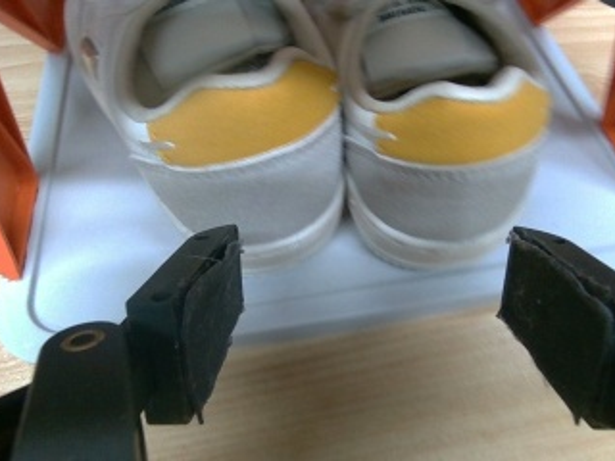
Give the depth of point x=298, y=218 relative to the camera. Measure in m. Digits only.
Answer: 0.120
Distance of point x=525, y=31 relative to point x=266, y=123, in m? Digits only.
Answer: 0.184
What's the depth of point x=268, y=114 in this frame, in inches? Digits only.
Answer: 3.7
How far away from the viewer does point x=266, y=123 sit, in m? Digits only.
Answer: 0.094
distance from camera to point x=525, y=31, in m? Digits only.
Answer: 0.207
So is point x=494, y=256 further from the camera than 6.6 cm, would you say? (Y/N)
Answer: Y
